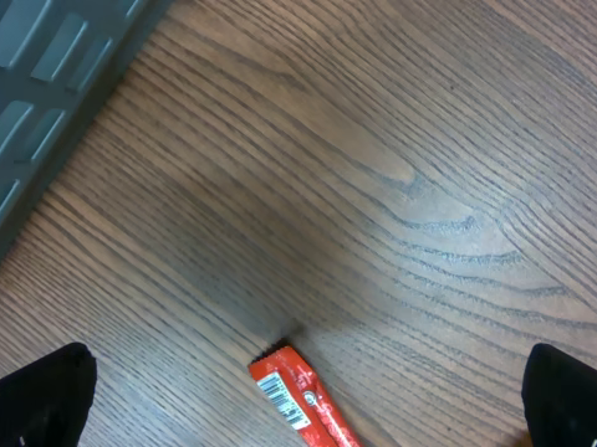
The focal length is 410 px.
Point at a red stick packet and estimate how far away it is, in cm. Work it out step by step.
Pixel: (301, 400)
Opposite edges: (287, 420), (325, 389)
Size in pixels = sqrt((325 - 287)^2 + (420 - 389)^2) = 49 px
Actual size: about 2.6 cm
Depth = focal length * actual size / size in pixels = 410 * 2.6 / 49 = 21.8 cm
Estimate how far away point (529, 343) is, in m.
0.223
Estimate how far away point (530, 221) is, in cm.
21.7
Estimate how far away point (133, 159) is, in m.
0.221
